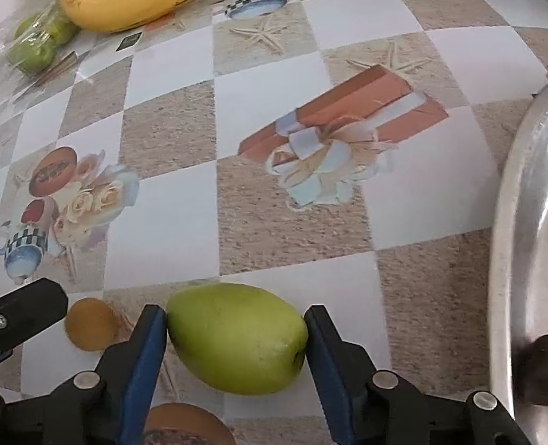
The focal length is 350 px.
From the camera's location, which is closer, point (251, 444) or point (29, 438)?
point (29, 438)

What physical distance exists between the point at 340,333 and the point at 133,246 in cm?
11.0

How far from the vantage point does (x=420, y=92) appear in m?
0.160

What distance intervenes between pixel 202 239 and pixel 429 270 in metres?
0.100

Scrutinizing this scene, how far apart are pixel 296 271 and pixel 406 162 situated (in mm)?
69

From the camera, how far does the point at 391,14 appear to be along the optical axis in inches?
7.37

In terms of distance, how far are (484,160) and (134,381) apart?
16.0cm

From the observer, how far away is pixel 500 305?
0.287 ft

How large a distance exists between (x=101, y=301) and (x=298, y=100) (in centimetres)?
14.6

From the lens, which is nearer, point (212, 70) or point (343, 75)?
point (343, 75)

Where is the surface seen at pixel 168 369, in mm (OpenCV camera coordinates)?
(-45, 65, 139)

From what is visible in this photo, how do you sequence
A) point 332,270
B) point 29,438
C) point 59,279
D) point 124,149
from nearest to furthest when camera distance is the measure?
point 29,438, point 332,270, point 59,279, point 124,149

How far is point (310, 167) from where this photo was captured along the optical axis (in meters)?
0.160

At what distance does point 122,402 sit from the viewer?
6.7cm

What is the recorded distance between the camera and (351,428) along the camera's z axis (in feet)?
0.220

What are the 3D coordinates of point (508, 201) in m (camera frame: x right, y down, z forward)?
(0.079, -0.007, 0.099)

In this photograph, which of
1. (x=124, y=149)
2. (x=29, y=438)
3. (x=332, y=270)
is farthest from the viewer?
(x=124, y=149)

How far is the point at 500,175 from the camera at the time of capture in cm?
13.4

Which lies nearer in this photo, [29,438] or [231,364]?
[29,438]

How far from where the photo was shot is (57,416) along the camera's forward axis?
56 mm

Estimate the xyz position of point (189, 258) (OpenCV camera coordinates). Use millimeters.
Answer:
(-39, 17, 158)

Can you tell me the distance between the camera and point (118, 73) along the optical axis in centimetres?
23.4

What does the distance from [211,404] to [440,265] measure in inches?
4.22
